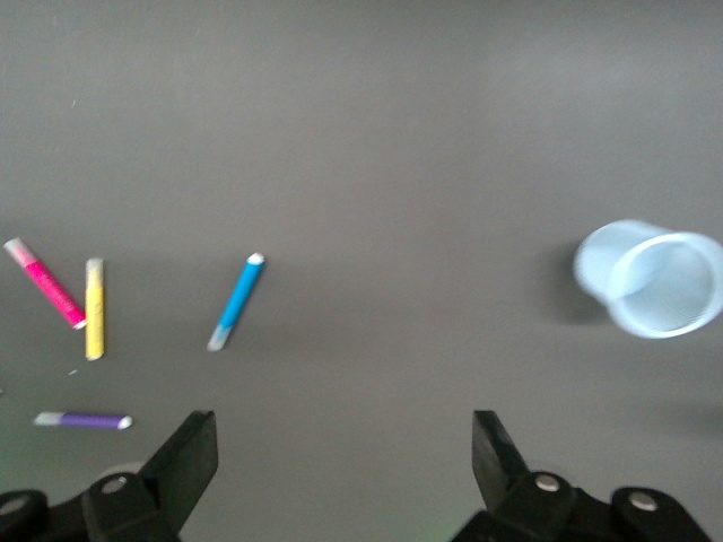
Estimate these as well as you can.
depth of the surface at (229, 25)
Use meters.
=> 0.436
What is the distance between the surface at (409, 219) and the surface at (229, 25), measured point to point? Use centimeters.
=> 26.7
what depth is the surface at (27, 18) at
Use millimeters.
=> 457
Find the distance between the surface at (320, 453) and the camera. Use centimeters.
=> 55.4
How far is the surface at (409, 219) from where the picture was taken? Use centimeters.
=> 46.5
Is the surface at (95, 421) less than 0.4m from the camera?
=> Nope
